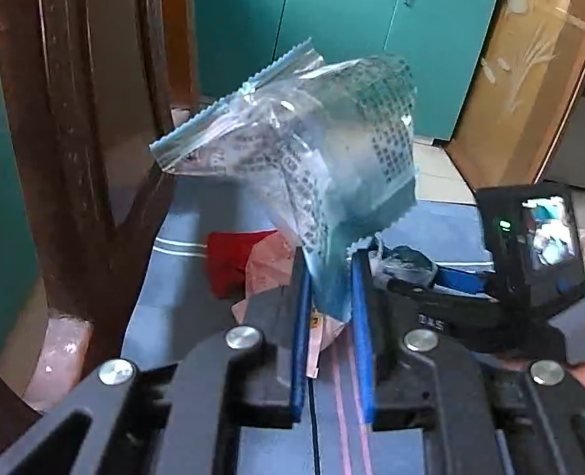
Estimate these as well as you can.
The z-distance from the camera to the surface at (521, 44) is 119.1 cm.
The surface at (543, 79) lies at roughly 107.3 cm from the camera.
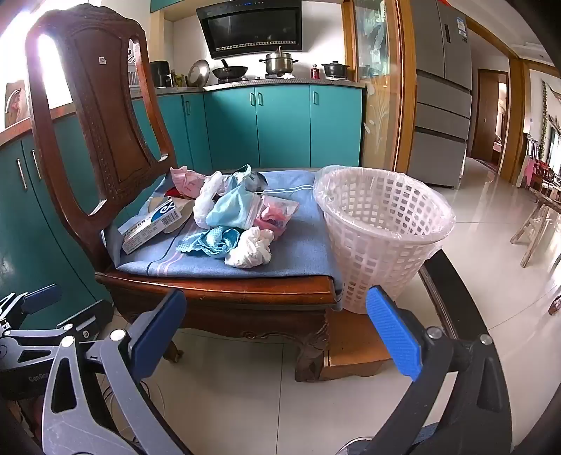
The z-distance from the camera to the surface at (225, 246) is 29.1 cm.
The surface at (460, 174) lies at roughly 141.9 cm from the camera.
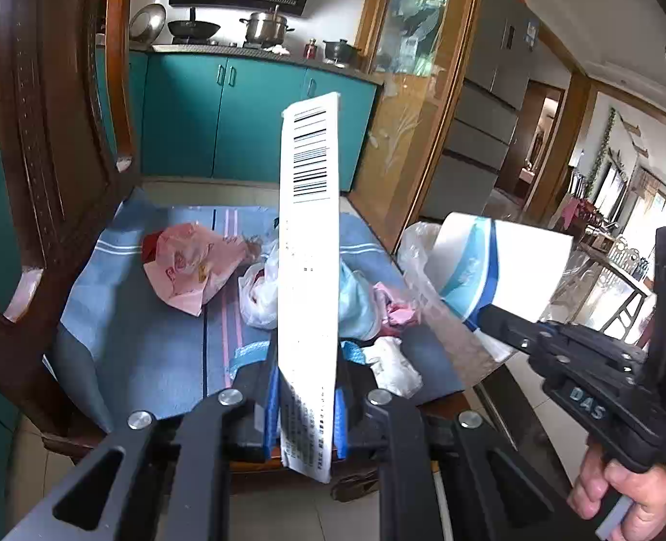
The z-distance from the camera to the surface at (351, 454) is 6.4 cm.
The surface at (234, 106) lies at roughly 130.2 cm from the camera.
